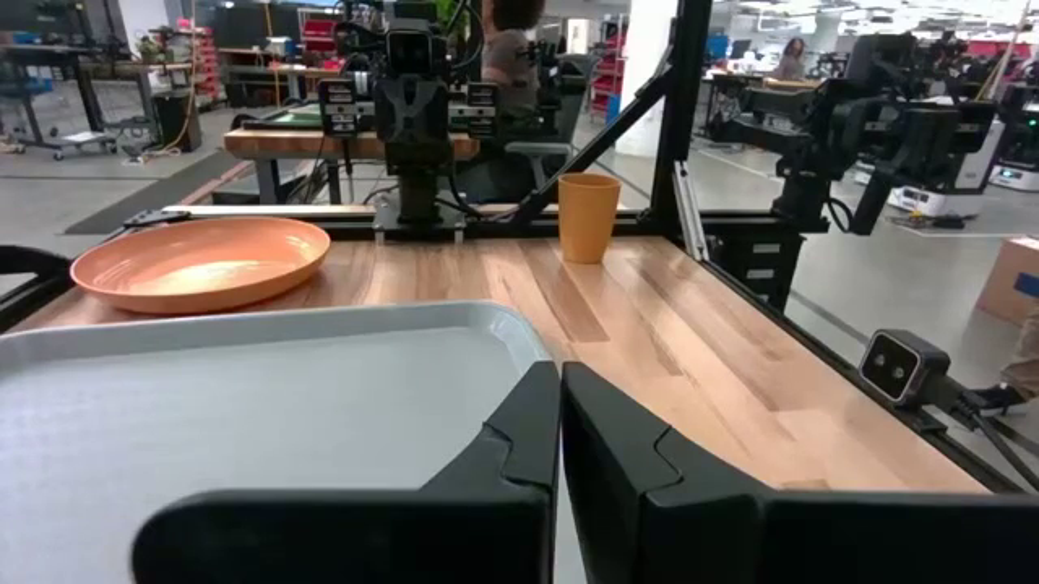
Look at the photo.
Q: what sideways direction should the plate at pixel (197,266) move in to be centred in the image horizontally?
A: right
Q: Given that the plate at pixel (197,266) won't move, must the orange cup go left or right to reach it?
A: left
Q: Does the width of the orange cup exceed 30 mm? Write 1 for yes and 0 for no.
A: 1
